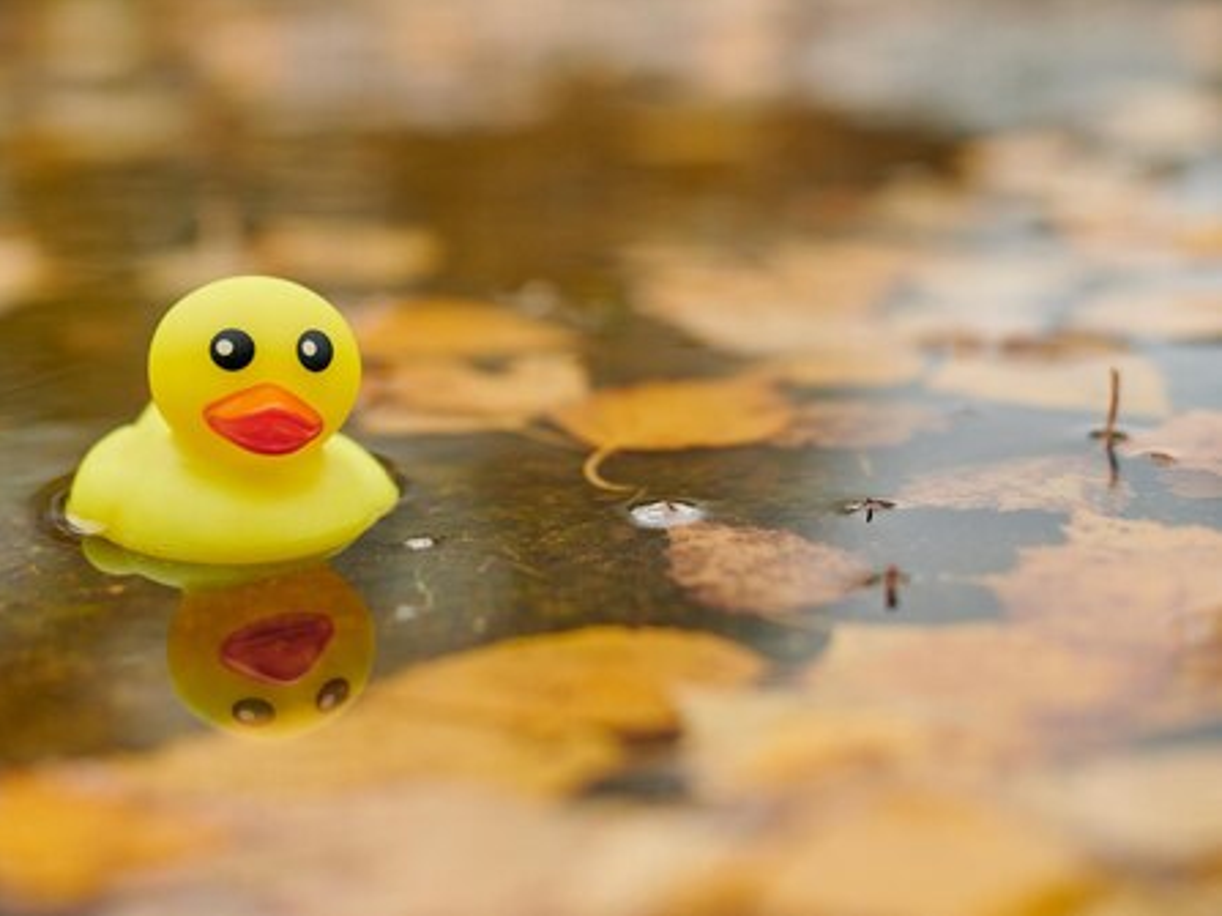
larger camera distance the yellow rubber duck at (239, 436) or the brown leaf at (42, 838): The yellow rubber duck
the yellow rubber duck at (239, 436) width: 5 cm
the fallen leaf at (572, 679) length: 5 cm
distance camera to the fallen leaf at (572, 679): 44 cm
